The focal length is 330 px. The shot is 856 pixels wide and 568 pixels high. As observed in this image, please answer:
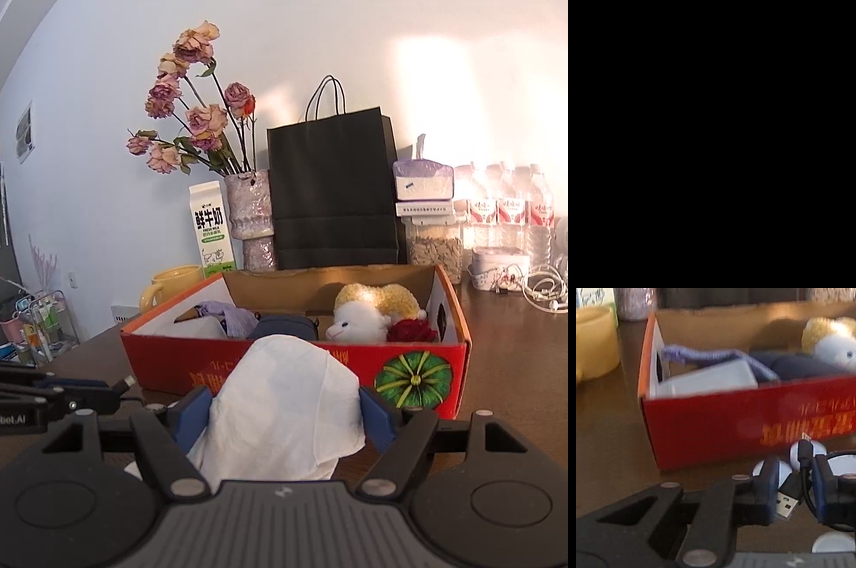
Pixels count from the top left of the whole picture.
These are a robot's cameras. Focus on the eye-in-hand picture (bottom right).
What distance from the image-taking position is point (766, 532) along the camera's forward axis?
0.705 ft

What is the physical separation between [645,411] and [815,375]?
15.4 centimetres

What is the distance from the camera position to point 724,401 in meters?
0.23

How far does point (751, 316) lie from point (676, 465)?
25.7 cm

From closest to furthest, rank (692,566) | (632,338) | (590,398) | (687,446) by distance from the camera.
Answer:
(692,566), (687,446), (590,398), (632,338)

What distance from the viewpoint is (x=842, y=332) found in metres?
0.37

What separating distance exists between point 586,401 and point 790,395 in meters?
0.25

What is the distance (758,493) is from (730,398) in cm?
14.0

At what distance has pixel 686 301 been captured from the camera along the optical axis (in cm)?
59.8

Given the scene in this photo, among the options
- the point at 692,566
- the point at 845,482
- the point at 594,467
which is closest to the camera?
the point at 692,566

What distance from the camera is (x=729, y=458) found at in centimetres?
27.1

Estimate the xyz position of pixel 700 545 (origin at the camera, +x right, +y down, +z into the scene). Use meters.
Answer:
(-0.004, 0.026, 0.069)

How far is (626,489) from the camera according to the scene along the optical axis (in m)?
0.26

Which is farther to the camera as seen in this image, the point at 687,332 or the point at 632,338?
the point at 632,338

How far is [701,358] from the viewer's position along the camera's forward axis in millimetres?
328

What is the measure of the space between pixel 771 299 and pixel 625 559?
0.60 metres

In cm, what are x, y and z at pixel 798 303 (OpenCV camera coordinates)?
(11.3, -17.6, 42.7)

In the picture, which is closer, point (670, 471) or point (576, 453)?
point (670, 471)

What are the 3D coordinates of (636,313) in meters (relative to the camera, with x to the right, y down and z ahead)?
(-0.169, -0.220, 0.614)

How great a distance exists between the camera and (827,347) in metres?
0.36

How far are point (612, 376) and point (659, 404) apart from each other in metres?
0.22

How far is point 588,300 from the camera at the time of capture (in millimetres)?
534

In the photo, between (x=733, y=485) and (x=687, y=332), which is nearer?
(x=733, y=485)
